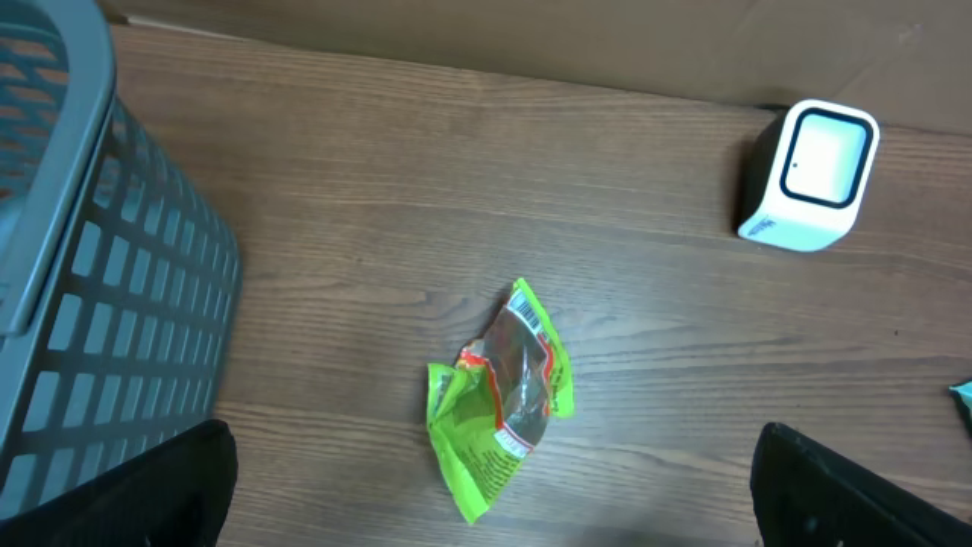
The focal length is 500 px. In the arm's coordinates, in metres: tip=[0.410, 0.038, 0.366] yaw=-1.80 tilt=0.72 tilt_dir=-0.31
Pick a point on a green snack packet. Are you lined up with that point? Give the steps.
Green snack packet: at (503, 395)
Going straight down, the gripper lands at: (457, 417)
Gap right in the picture ≈ 0.037 m
Gap up in the picture ≈ 0.018 m
Picture right, in the arm's axes = (cos(yaw), sin(yaw)) = (cos(-1.80), sin(-1.80)) = (-0.227, -0.974)
Picture up, in the arm's axes = (-sin(yaw), cos(yaw)) = (0.974, -0.227)
Move = gap right × picture right + gap up × picture up = 0.037 × (-0.227, -0.974) + 0.018 × (0.974, -0.227) = (0.009, -0.040) m
Target = tip + move = (0.410, 0.038) + (0.009, -0.040) = (0.419, -0.002) m
Distance to move = √(0.009² + (-0.040)²) = 0.041 m
Lined up (within 0.02 m)? 0.041 ≥ 0.02, so no
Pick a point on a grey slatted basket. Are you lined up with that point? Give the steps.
Grey slatted basket: at (93, 289)
Going straight down, the gripper lands at: (457, 417)
Gap right in the picture ≈ -0.195 m
Gap up in the picture ≈ 0.065 m
Picture right, in the arm's axes = (cos(yaw), sin(yaw)) = (cos(-1.80), sin(-1.80)) = (-0.227, -0.974)
Picture up, in the arm's axes = (-sin(yaw), cos(yaw)) = (0.974, -0.227)
Move = gap right × picture right + gap up × picture up = -0.195 × (-0.227, -0.974) + 0.065 × (0.974, -0.227) = (0.108, 0.175) m
Target = tip + move = (0.410, 0.038) + (0.108, 0.175) = (0.518, 0.213) m
Distance to move = √(0.108² + 0.175²) = 0.206 m
Lined up (within 0.02 m)? 0.206 ≥ 0.02, so no
